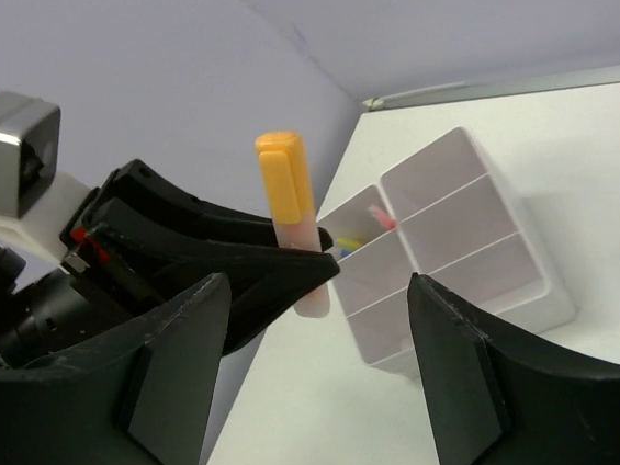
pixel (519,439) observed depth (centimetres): 6.6
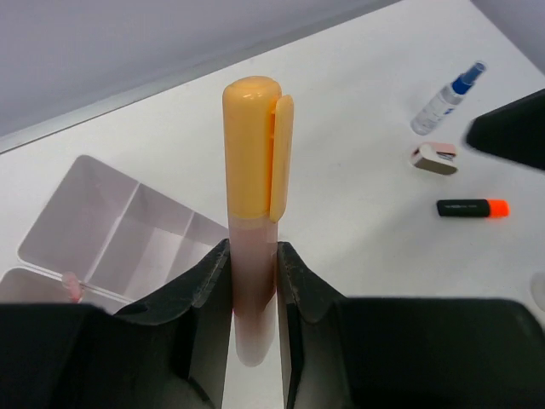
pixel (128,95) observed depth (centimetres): 45.7
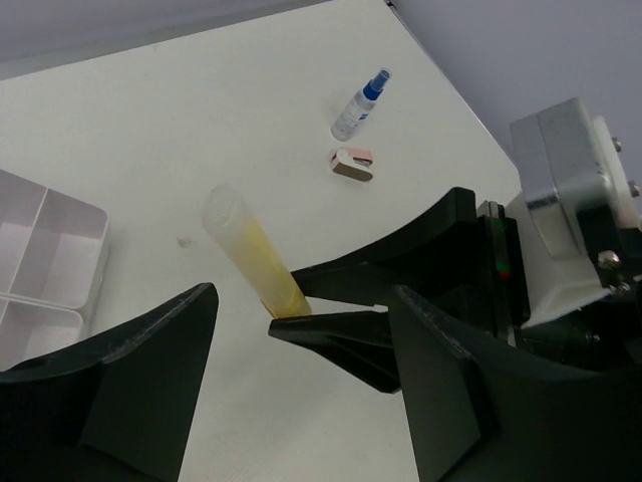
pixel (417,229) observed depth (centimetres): 19.0
